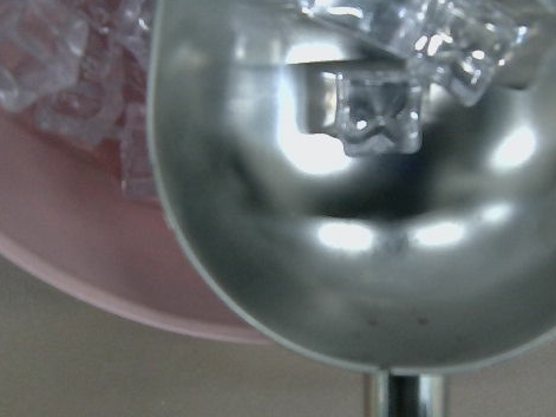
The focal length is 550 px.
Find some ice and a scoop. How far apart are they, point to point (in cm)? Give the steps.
Ice: pixel (470, 37), depth ≈ 12.1 cm
Scoop: pixel (425, 265), depth ≈ 12.2 cm
Difference across the image ≈ 5.1 cm
Depth difference = 12.2 − 12.1 = 0.1 cm
Distance = √(difference across the image² + depth difference²) = √(5.1² + 0.1²) = 5.1 cm
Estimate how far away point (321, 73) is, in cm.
12.3
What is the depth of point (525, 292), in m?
0.113
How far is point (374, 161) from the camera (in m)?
0.127
